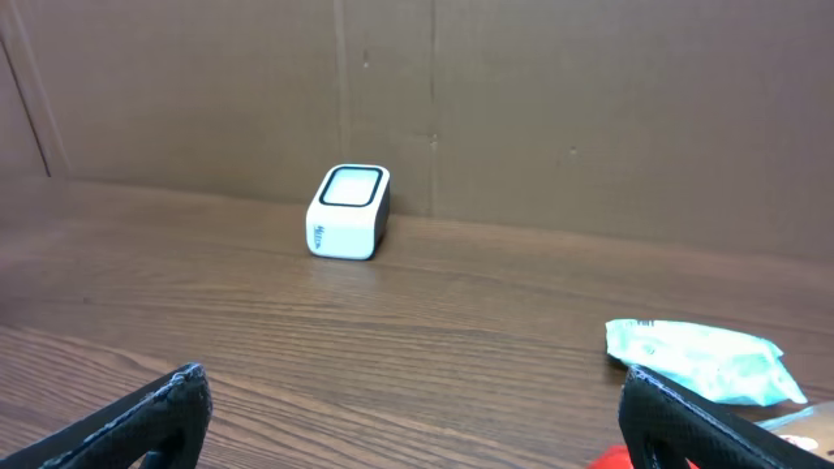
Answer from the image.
the teal packet at (722, 362) separation from fingertips:
34 centimetres
